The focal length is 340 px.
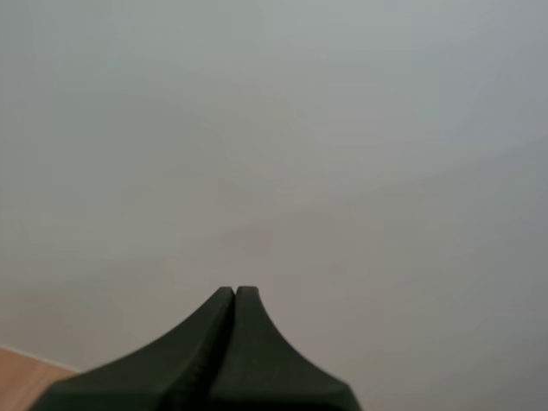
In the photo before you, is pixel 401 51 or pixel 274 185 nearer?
pixel 401 51

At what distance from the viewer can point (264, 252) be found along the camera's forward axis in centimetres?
32.4

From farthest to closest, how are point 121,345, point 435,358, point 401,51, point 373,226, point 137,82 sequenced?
point 121,345, point 435,358, point 373,226, point 137,82, point 401,51

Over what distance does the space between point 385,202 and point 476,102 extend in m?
0.102

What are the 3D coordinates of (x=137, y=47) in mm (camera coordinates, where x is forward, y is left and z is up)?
(264, 108, 125)

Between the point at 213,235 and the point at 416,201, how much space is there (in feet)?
0.611

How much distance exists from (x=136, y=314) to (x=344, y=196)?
271 mm

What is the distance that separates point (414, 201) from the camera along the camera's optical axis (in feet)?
0.943

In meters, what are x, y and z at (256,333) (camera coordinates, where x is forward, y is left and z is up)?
(0.080, 0.004, -0.031)

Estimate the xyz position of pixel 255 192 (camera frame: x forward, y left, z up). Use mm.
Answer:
(300, 17, 11)

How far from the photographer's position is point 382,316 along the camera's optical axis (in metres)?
0.340

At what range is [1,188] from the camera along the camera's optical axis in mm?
331

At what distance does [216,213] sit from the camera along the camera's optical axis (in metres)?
0.313

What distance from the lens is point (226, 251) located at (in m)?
0.328

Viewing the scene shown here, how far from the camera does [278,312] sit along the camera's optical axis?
1.157 feet

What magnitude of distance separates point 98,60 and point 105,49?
0.011 meters

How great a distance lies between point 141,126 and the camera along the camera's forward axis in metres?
0.288

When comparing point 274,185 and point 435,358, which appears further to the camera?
point 435,358

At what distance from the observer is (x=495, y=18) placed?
235 millimetres

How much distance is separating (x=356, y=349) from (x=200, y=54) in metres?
0.328

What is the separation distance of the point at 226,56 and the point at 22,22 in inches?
6.52

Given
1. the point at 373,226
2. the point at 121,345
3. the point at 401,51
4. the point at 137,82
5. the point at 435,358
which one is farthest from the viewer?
the point at 121,345

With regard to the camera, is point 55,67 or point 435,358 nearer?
point 55,67
